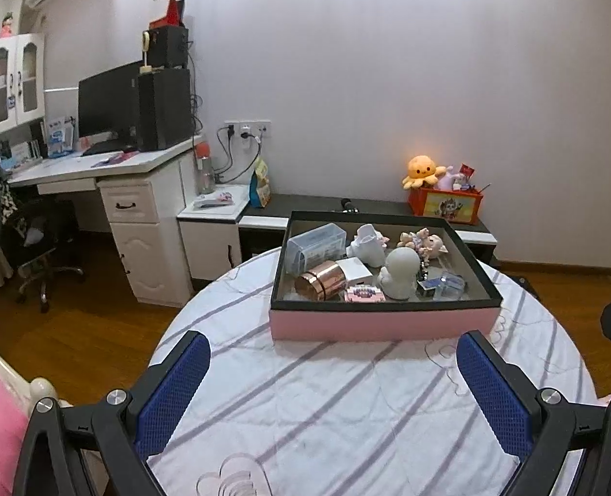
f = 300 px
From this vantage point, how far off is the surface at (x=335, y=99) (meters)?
Looks like 1.31m.
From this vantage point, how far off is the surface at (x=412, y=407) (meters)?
Looks like 0.25m.
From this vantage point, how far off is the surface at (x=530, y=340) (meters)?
Looks like 0.31m.
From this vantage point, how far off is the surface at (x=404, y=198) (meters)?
Looks like 1.52m.
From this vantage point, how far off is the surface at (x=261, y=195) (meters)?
Looks like 1.41m.
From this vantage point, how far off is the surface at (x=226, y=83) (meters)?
Looks like 1.32m.
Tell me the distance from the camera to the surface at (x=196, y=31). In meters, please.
The surface at (x=196, y=31) sits about 1.17m away.
